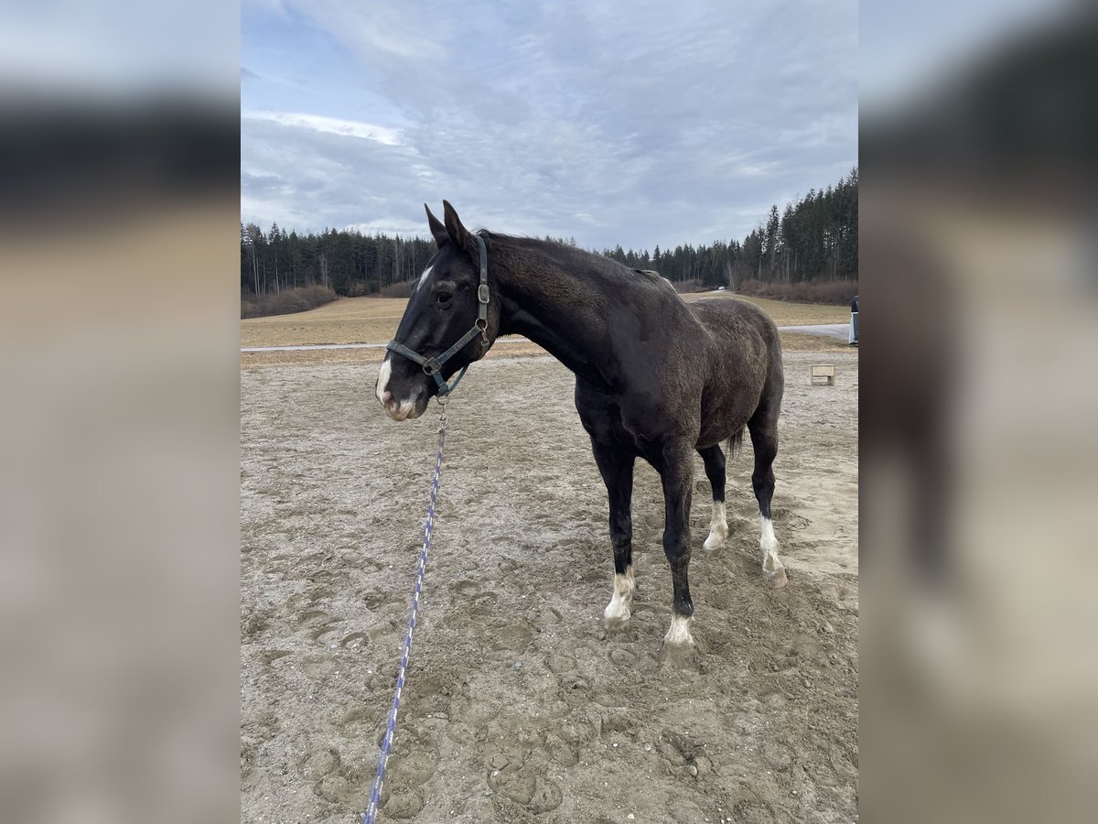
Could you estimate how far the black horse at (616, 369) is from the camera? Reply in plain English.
From the lens, the black horse at (616, 369) is about 263.8 cm away.

